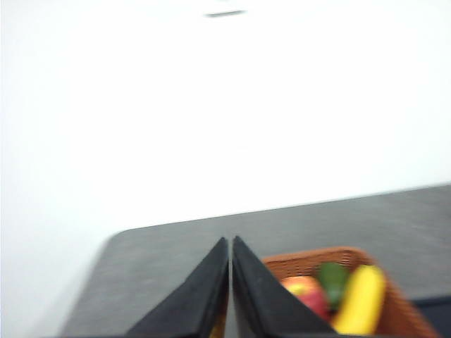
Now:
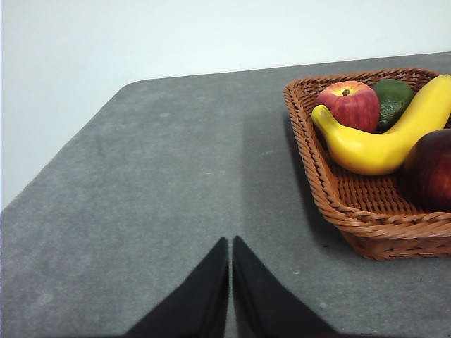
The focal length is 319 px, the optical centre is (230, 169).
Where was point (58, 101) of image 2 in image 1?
[37, 257]
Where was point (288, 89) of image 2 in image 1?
hidden
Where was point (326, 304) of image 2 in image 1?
out of view
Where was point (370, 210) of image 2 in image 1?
out of view
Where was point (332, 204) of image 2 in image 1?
out of view
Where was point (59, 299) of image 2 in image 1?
out of view
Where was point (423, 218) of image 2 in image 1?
out of view
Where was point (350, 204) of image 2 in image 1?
out of view
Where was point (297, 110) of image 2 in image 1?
hidden
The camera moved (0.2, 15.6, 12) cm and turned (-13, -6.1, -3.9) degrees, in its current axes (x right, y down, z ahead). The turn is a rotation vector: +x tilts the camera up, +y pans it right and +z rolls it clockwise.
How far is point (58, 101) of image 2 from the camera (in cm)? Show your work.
Match in image 1: (37, 257)
Lens distortion: small
Corrected for the turn = (37, 257) rotated by (13, 6.1, 3.9) degrees = (83, 169)
Disparity in y = 169 - 101 = 68 px
Pixels from centre = 169 - 169 = 0 px
Depth = (focal length × move down - pixels from centre × move ahead) / disparity = (319 × 15.6 - 0 × 12) / 68 = (4976.4 - 0) / 68 = 4976.4 / 68 = 73.2 cm
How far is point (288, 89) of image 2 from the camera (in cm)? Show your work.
Match in image 1: hidden, so can't triangulate
Depth ≈ 41.1 cm
